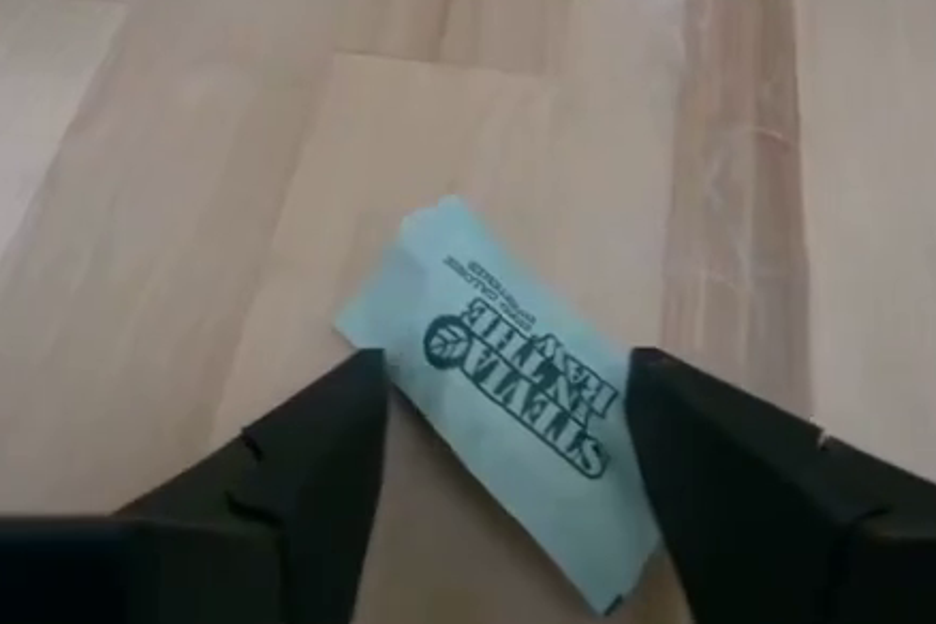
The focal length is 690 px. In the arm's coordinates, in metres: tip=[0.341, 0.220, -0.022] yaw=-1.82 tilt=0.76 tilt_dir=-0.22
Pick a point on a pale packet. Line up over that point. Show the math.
Pale packet: at (520, 394)
Where the gripper would land: (504, 374)
Gap right in the image ≈ 0.001 m
Gap up in the image ≈ -0.006 m
Image right, in the arm's axes = (cos(yaw), sin(yaw)) = (cos(-1.82), sin(-1.82)) = (-0.247, -0.969)
Image up, in the arm's axes = (-sin(yaw), cos(yaw)) = (0.969, -0.247)
Move = gap right × image right + gap up × image up = 0.001 × (-0.247, -0.969) + (-0.006) × (0.969, -0.247) = (-0.006, 0.001) m
Goal = tip + move = (0.341, 0.220) + (-0.006, 0.001) = (0.335, 0.221) m
Length of the move = √((-0.006)² + 0.001²) = 0.006 m
Lined up already (within 0.02 m)? 0.006 < 0.02, so yes
